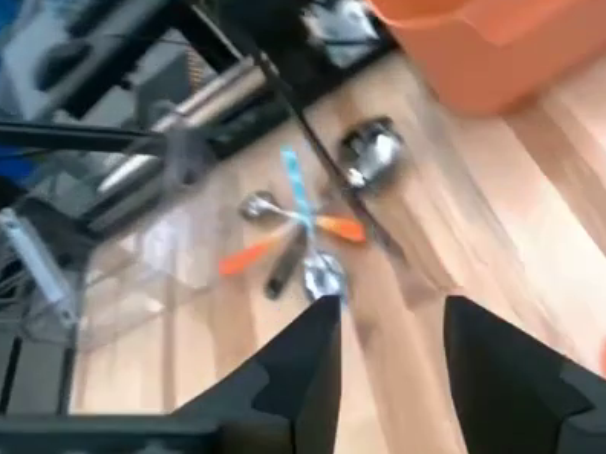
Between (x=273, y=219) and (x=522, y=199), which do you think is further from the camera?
(x=273, y=219)

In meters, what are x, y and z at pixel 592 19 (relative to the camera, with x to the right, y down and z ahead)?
(0.210, -0.151, 0.340)

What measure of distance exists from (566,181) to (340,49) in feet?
0.965

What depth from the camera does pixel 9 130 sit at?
535mm

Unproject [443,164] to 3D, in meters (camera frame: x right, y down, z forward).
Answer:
(0.117, -0.052, 0.405)

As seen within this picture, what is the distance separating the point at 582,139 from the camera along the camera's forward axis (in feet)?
1.126

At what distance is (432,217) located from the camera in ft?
1.257

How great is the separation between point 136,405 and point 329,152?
29.8 cm

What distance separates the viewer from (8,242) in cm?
59.5

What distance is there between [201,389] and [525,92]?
0.364 m

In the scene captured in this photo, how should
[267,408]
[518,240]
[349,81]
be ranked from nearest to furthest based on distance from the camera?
[267,408] → [518,240] → [349,81]

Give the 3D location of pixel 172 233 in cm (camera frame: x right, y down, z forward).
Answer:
(-14.5, 0.7, 57.3)

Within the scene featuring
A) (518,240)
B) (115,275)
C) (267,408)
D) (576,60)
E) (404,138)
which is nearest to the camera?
(267,408)

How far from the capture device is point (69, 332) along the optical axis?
580 millimetres

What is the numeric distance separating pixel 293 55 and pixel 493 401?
48.4 cm

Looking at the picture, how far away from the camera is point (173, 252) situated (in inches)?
21.72

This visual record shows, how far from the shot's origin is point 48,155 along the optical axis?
60.6cm

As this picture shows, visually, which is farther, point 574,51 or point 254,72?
point 254,72

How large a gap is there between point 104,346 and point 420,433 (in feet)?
1.205

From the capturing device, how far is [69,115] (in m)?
0.860

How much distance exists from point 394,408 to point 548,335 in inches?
4.29

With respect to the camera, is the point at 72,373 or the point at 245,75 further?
the point at 245,75

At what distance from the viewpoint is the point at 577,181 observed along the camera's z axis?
0.329m
